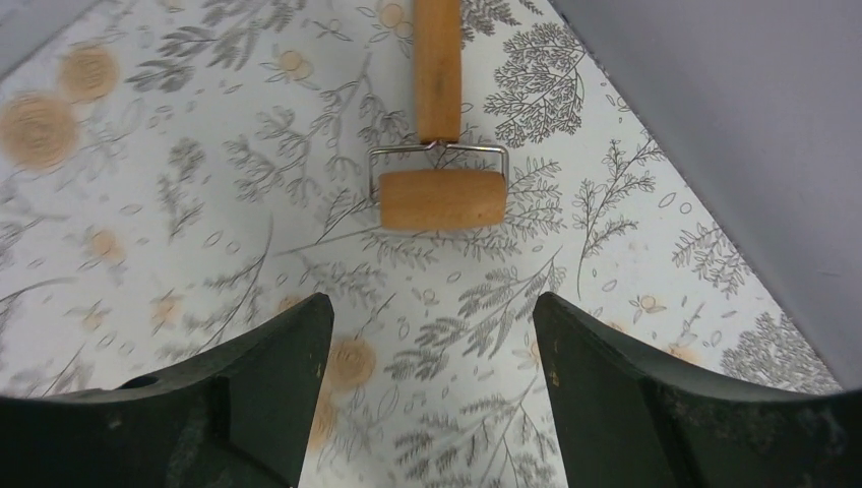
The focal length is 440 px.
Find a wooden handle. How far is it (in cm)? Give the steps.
Location: (432, 53)
Edge pixels: (414, 71), (460, 70)
Apparent size = sqrt((460 - 414)^2 + (71 - 70)^2) = 46 px
Actual size: about 2.3 cm
Depth = focal length * actual size / apparent size = 440 * 2.3 / 46 = 22.0 cm
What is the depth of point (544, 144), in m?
0.234
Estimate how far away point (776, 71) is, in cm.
21.6
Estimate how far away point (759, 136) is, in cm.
22.5
